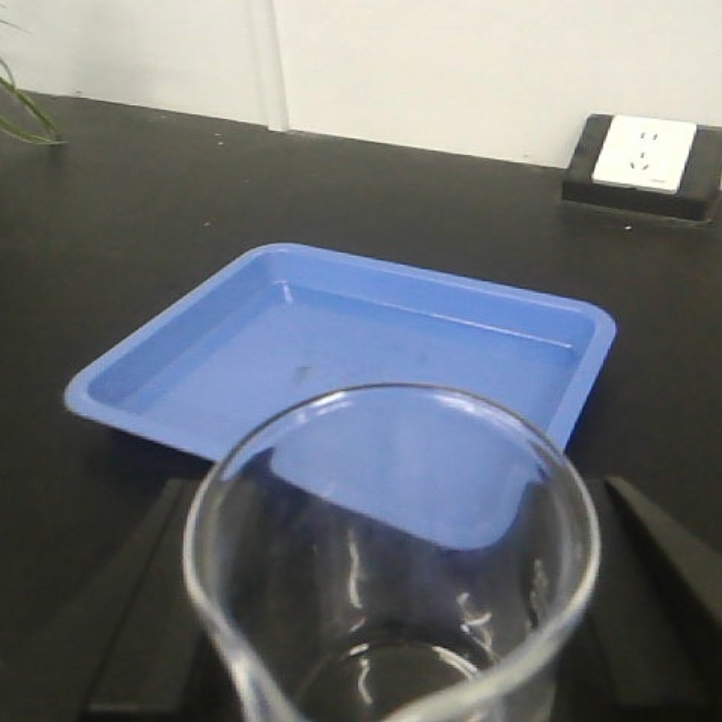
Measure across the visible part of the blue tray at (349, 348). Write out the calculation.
True span ~ 36.9 cm
Edges: (100, 357), (611, 339)
Span in the image = sqrt((611 - 100)**2 + (357 - 339)**2) = 511 px
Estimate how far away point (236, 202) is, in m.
0.836
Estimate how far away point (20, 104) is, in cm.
114.4
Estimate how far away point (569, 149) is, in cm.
87.1
